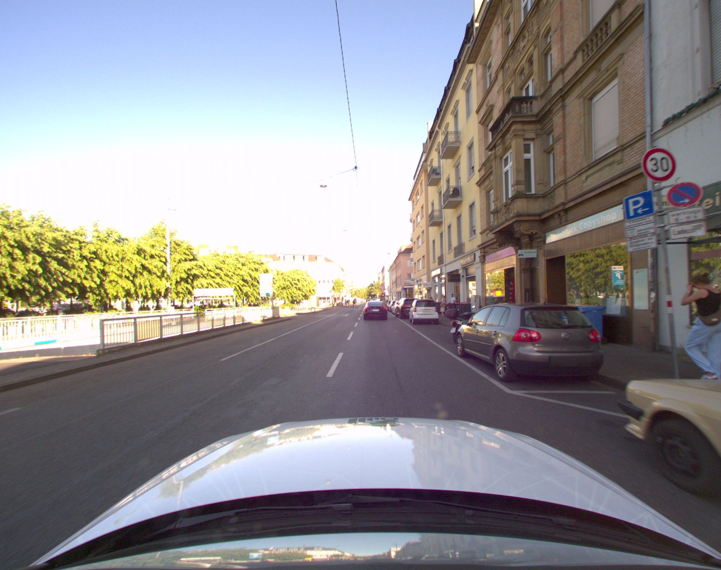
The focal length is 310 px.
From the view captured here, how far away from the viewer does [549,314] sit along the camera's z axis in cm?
684

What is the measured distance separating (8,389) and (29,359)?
16.7 feet

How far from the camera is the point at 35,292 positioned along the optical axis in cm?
1889

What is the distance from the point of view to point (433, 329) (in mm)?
15471

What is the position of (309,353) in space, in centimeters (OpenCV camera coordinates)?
(-144, 195, 884)

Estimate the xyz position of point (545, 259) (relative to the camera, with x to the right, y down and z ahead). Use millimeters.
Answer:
(7162, -941, 11819)

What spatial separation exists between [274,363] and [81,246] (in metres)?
23.2

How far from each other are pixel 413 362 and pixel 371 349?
2135 mm

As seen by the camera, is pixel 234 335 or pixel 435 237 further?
pixel 435 237

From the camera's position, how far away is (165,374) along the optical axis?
22.7ft

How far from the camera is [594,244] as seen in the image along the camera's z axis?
920 cm

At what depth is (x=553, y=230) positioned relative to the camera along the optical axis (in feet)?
37.1

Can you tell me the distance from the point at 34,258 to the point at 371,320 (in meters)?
20.1

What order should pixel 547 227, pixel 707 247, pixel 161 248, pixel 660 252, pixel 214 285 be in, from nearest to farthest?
pixel 707 247, pixel 660 252, pixel 547 227, pixel 161 248, pixel 214 285

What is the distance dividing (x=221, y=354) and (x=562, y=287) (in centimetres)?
1226

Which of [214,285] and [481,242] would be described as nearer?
[481,242]

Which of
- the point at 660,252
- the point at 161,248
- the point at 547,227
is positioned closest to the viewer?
the point at 660,252

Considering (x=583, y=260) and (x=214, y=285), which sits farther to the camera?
(x=214, y=285)

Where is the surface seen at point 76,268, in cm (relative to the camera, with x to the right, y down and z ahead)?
(-1875, -101, 2125)

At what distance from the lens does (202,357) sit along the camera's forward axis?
9203 mm

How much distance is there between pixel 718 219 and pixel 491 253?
12.0m

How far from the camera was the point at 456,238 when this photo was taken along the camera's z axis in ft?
80.0

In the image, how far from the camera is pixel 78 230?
2280 centimetres
